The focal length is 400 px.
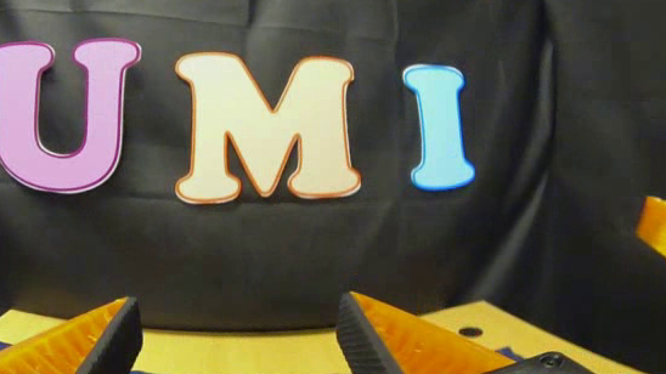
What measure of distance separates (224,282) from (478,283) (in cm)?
63.1

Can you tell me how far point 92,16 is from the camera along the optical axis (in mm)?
587

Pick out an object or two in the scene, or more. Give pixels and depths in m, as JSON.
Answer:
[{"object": "table", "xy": [243, 353], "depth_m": 0.652}]

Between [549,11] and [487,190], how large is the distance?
693 mm

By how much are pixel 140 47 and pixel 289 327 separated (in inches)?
28.06

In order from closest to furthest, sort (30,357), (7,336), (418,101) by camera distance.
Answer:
(30,357) → (7,336) → (418,101)

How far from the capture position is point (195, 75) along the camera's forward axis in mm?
658

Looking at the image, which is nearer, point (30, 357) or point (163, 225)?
point (30, 357)

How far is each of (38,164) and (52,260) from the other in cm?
22.7

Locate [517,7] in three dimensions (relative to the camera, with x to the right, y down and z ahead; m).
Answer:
(0.583, -0.557, 0.952)

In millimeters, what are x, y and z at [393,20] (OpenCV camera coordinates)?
(156, -423, 812)

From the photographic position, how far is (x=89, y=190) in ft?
2.026

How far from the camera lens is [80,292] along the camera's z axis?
648mm

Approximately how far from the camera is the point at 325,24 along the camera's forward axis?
0.755 metres

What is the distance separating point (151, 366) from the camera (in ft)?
1.824

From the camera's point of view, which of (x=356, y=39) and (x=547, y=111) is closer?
(x=356, y=39)

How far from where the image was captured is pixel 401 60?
32.30 inches

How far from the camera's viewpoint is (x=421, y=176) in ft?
2.738
